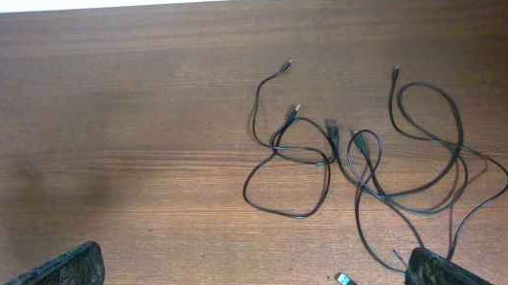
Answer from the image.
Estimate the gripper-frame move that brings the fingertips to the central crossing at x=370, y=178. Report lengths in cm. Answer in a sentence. The gripper should go 17.0cm right, 17.6cm down and 34.8cm forward.
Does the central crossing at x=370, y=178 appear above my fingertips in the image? Yes.
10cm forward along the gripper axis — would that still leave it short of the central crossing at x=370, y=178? yes
